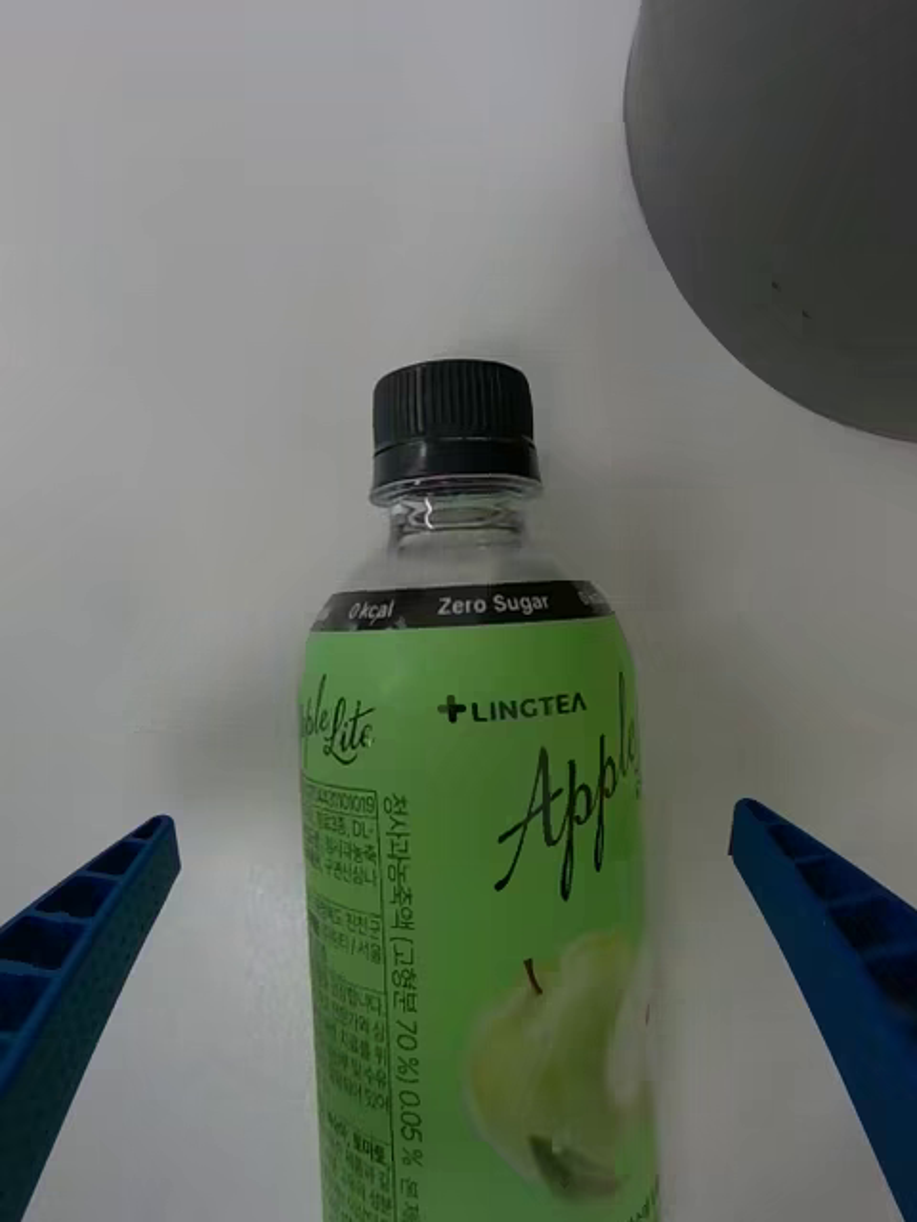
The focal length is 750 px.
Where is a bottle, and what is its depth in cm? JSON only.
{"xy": [480, 860], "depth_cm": 11.3}
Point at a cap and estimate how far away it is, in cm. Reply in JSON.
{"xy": [451, 424], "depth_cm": 13.1}
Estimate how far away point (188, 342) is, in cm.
17.7
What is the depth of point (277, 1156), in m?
0.176
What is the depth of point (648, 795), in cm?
17.7
